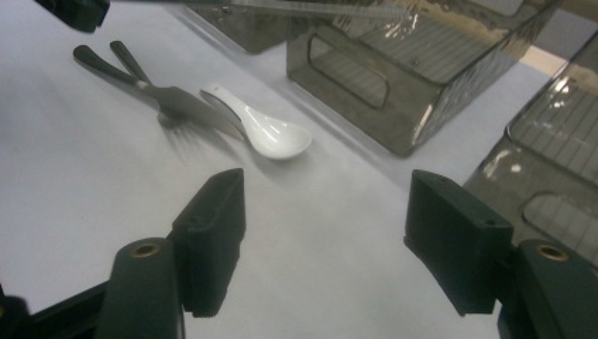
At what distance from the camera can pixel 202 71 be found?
31.3 cm

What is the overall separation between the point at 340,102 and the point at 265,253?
146mm

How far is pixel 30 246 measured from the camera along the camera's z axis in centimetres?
19.5

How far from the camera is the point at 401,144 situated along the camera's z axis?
0.805 feet

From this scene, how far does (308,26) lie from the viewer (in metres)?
0.250

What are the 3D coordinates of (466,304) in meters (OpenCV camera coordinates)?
(0.041, 0.033, 0.074)

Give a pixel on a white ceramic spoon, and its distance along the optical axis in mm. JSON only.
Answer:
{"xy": [272, 133], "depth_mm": 255}

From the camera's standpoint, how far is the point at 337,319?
179mm

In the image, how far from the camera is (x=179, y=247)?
0.067 meters

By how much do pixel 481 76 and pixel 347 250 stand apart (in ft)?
0.629

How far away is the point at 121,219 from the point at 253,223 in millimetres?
90

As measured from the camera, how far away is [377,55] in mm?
214

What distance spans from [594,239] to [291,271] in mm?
170

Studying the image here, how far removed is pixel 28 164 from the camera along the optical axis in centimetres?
23.3

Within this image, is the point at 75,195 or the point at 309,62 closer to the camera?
the point at 75,195

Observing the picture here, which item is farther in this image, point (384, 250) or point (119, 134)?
point (119, 134)

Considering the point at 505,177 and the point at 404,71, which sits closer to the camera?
the point at 505,177

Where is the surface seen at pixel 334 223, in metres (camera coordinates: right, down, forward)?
(0.026, 0.038, 0.217)
